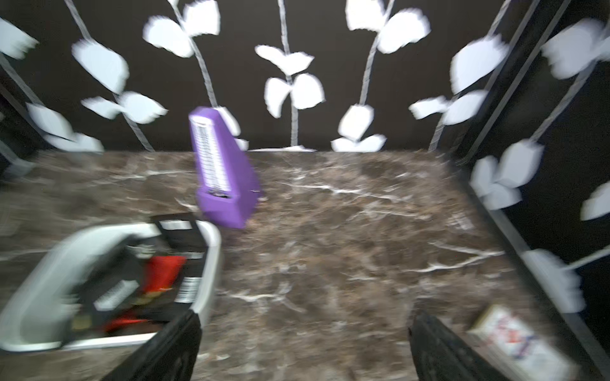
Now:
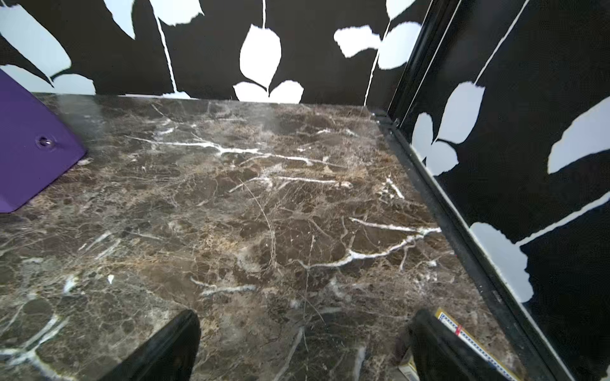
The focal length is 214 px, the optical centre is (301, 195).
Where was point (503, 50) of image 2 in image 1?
[549, 126]
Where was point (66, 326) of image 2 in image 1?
[292, 287]
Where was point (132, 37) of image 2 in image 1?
[276, 117]
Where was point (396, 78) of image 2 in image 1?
[459, 129]
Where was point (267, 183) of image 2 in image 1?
[370, 215]
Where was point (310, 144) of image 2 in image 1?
[393, 186]
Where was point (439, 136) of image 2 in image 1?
[496, 180]
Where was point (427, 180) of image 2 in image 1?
[485, 215]
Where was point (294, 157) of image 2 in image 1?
[383, 196]
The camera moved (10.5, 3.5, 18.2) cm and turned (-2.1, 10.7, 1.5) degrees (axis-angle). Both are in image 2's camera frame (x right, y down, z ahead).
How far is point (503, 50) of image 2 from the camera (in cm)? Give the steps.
In image 1: (549, 126)
Lens distortion: small, but non-square pixels can throw off triangulation
Depth by eye ~ 28.5 cm
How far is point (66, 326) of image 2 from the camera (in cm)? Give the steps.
In image 1: (292, 287)
Lens distortion: small, but non-square pixels can throw off triangulation
Depth by eye ~ 16.9 cm
